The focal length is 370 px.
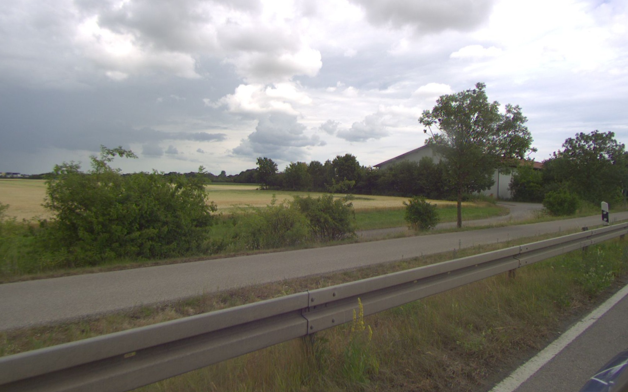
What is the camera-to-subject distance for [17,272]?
285 inches

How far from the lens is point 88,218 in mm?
8385

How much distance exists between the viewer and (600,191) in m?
40.0

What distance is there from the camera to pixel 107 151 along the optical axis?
801 cm

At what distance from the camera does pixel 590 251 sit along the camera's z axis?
24.9 feet

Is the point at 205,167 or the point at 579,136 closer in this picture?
the point at 205,167

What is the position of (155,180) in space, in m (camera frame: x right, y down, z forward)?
(-3.76, -0.35, 8.79)

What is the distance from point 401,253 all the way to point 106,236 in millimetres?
6782

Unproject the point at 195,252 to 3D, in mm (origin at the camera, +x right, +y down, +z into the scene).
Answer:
(-2977, 1362, 9311)

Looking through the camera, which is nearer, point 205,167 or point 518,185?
point 205,167

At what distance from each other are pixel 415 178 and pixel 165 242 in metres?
54.7

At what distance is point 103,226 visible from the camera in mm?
8132

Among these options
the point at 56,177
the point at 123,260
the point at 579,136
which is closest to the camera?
the point at 123,260

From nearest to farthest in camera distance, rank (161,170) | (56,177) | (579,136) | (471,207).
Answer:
(56,177), (161,170), (471,207), (579,136)

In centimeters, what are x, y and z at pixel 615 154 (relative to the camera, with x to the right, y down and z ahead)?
(3283, -440, 4187)

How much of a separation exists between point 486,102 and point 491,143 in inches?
169

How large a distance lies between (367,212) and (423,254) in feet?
69.8

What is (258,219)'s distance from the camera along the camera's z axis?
11.1 metres

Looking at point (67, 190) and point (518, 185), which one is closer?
point (67, 190)

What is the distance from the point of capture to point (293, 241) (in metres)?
11.7

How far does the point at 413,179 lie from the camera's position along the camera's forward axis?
61.5m

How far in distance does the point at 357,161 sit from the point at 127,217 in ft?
217

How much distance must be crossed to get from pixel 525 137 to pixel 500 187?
174ft
